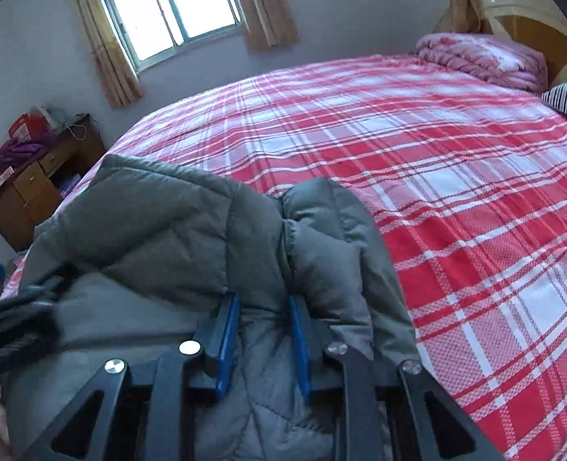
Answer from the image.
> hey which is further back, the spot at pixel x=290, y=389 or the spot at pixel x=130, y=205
spot at pixel x=130, y=205
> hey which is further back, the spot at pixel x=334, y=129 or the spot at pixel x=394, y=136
spot at pixel x=334, y=129
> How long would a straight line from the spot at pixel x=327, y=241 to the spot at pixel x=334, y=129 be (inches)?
12.2
